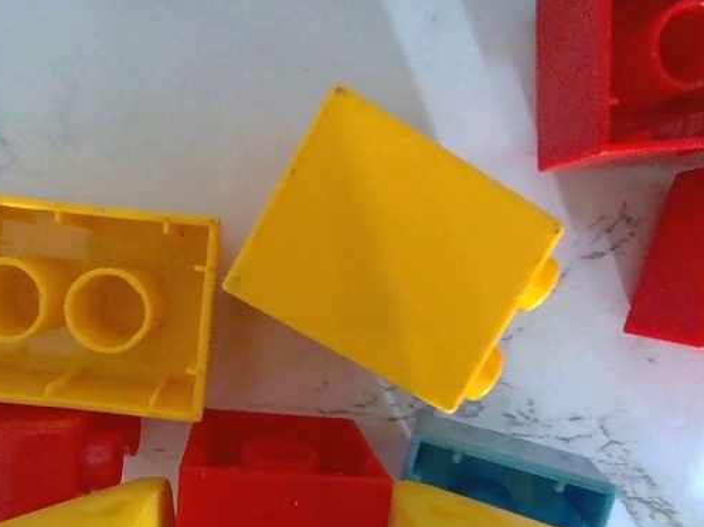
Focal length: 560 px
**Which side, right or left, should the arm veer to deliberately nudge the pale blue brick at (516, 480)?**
Right

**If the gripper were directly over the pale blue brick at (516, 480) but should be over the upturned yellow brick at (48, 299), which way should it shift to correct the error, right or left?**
Left

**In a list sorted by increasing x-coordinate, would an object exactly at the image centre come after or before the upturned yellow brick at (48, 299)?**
After

